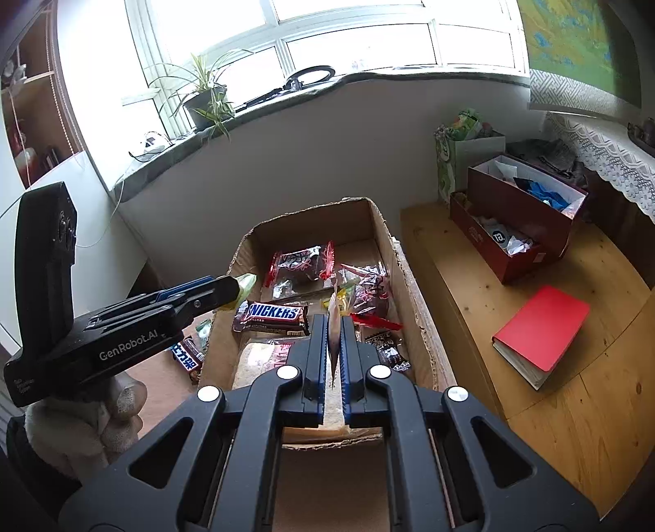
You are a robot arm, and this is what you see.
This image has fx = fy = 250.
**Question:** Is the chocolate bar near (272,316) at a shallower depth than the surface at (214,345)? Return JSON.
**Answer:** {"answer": false}

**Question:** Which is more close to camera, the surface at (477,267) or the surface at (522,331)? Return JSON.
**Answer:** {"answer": "surface at (522,331)"}

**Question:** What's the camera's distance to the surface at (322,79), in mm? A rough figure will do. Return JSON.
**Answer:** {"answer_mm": 1008}

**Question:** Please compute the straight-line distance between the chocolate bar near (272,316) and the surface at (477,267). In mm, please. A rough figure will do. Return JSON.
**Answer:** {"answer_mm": 527}

